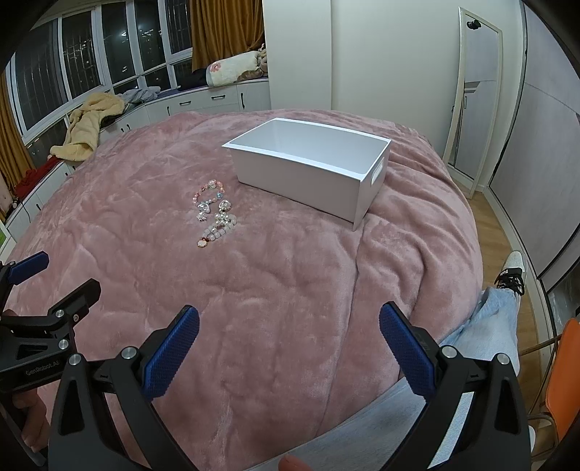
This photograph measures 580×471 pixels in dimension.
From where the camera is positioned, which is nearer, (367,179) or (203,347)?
(203,347)

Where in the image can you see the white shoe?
[511,270]

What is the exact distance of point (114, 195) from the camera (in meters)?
0.46

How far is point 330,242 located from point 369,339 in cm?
16.1

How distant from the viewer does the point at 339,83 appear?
1.10 m

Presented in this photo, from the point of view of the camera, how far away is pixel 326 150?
471mm

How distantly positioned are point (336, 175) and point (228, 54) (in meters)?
2.25

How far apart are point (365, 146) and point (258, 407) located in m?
0.48

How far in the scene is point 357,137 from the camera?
1.330 feet

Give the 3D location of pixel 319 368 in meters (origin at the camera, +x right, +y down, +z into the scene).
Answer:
(0.035, 0.147, 0.225)

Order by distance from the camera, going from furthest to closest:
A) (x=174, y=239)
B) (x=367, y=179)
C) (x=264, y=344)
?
(x=174, y=239) > (x=367, y=179) > (x=264, y=344)

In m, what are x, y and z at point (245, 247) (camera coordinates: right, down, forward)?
(-0.070, 0.011, 0.354)

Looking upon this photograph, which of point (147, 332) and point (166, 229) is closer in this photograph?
point (147, 332)

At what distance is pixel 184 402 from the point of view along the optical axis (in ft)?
0.67

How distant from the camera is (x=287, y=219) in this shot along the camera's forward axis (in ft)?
1.26

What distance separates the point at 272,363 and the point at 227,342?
0.216 ft

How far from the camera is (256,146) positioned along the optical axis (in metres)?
0.49

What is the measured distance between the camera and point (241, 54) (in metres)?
1.25
